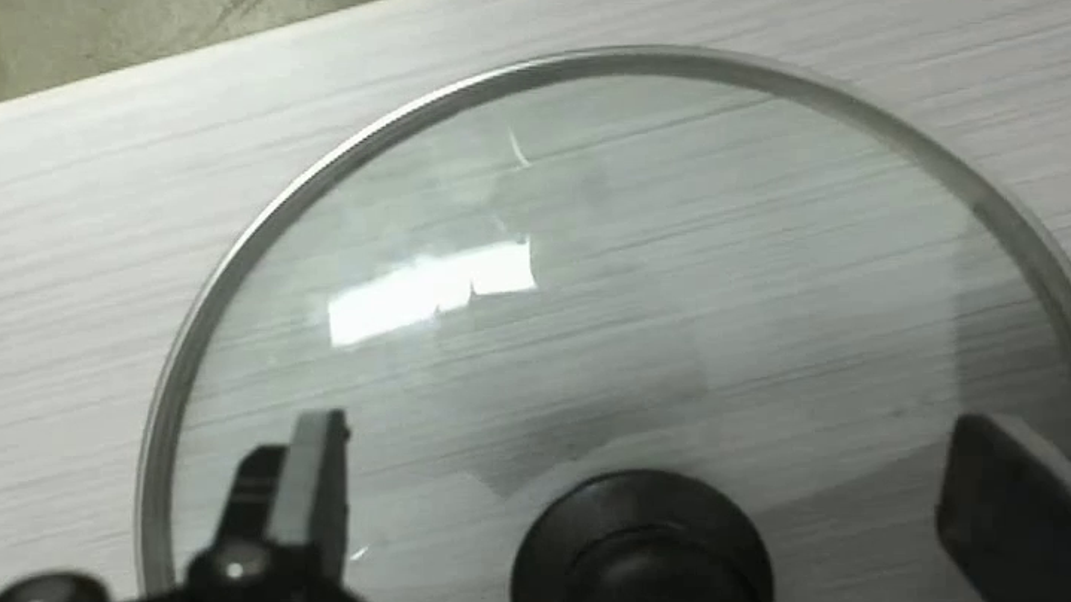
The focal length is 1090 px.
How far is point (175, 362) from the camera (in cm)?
27.2
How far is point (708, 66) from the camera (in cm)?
25.7
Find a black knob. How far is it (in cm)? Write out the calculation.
Location: (656, 593)
Edges: (509, 596), (772, 573)
Span in pixels = √((772 - 509)² + (596 - 573)²) = 264 px
Physical span ≈ 5.9 cm
Depth = focal length × physical span / span in pixels = 1090 × 5.9 / 264 = 24.4 cm
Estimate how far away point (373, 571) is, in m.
0.288
